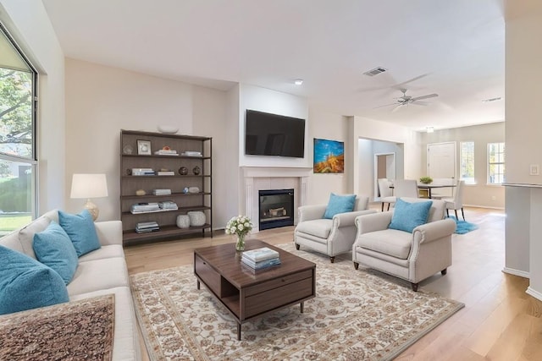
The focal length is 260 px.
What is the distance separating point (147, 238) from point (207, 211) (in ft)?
3.63

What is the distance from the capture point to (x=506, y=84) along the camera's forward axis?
2855 mm

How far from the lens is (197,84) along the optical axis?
16.0 ft

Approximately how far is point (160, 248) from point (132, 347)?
312 centimetres

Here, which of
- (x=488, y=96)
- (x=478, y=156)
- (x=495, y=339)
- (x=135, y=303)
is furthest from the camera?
(x=478, y=156)

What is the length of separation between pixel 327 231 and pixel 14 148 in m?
3.25

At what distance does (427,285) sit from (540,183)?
1505 millimetres

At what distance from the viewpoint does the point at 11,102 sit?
7.14ft

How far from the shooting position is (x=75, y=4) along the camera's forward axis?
258 cm

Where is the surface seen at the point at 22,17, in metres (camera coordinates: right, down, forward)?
(-1.92, -1.27, 2.03)

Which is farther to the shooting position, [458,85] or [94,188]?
[458,85]

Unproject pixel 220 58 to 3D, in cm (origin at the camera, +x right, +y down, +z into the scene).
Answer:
(-72, -175, 377)

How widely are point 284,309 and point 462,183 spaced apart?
5679mm

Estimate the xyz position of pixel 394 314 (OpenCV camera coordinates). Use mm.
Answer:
(1003, 1089, 2135)

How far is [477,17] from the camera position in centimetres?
273

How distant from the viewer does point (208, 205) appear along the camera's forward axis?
502cm

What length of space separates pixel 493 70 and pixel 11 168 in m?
6.17

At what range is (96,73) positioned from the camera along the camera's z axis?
399 cm

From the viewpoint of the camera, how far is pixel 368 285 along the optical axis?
267 centimetres

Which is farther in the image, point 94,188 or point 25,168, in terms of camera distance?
point 94,188

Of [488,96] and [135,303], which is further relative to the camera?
[488,96]

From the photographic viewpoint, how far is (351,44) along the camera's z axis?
10.9 feet

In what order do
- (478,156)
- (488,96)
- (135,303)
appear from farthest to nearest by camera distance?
(478,156)
(488,96)
(135,303)
